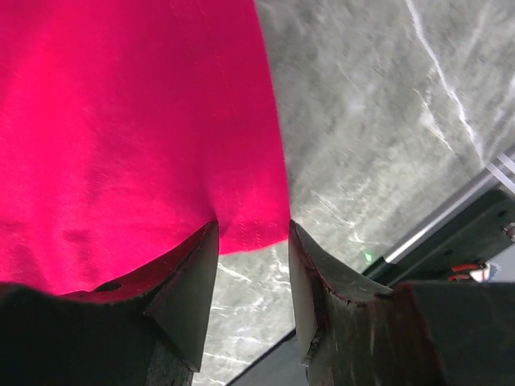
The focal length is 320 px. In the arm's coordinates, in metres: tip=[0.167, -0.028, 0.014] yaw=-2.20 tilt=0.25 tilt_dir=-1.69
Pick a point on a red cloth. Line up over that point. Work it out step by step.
Red cloth: at (140, 136)
Going straight down, the gripper lands at: (250, 220)
Error right in the picture ~ -0.037 m
Error up in the picture ~ 0.053 m
Picture right, in the arm's axes = (cos(yaw), sin(yaw)) = (cos(-2.20), sin(-2.20)) = (-0.589, -0.808)
Picture up, in the arm's axes = (-sin(yaw), cos(yaw)) = (0.808, -0.589)
Move = error right * picture right + error up * picture up = -0.037 * (-0.589, -0.808) + 0.053 * (0.808, -0.589) = (0.065, -0.001) m
Target = tip + move = (0.167, -0.028) + (0.065, -0.001) = (0.232, -0.029) m
Length of the move = sqrt(0.065**2 + (-0.001)**2) = 0.065 m
Lined up before moving (within 0.02 m)? 0.065 >= 0.02, so no
